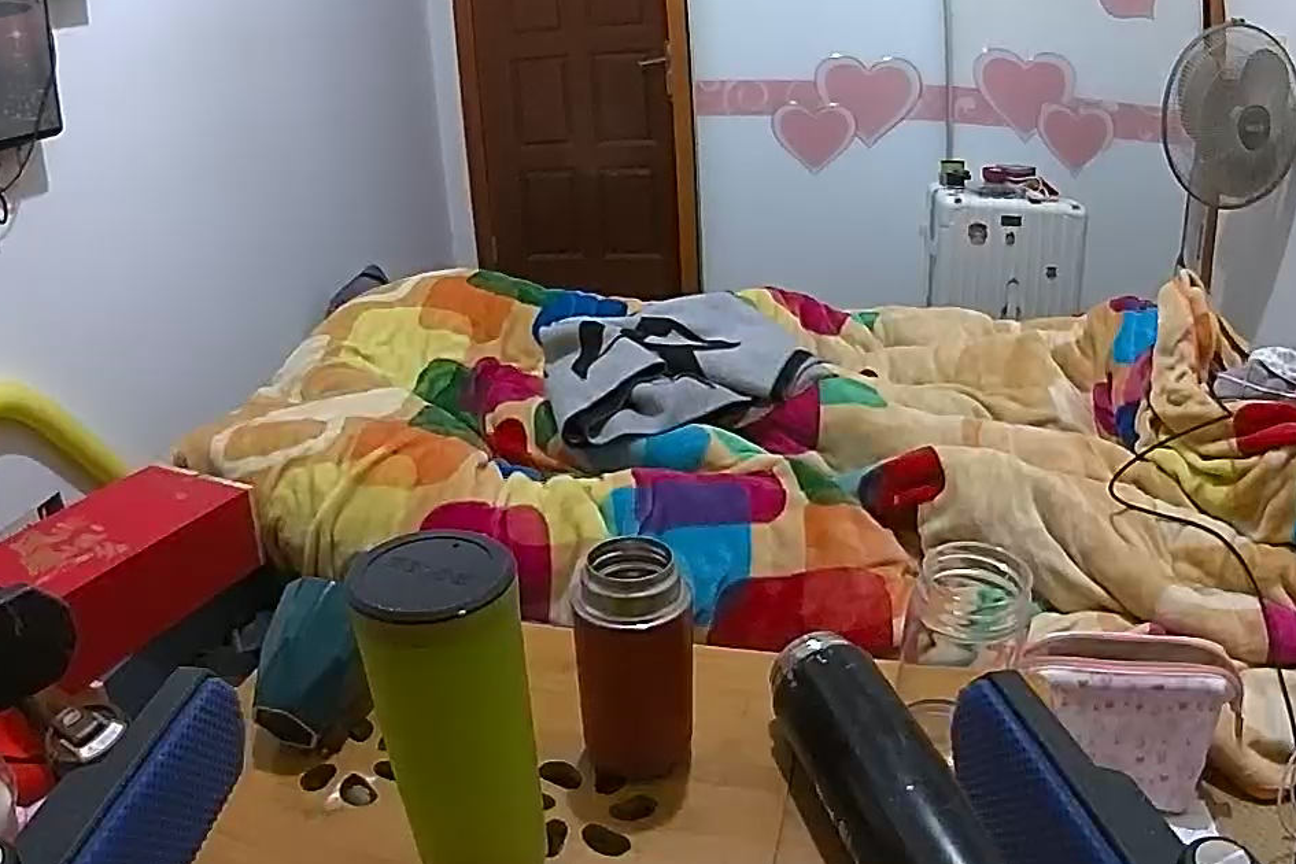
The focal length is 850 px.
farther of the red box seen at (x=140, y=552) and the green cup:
red box
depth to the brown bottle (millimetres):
390
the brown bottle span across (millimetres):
57
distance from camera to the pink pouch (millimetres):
517
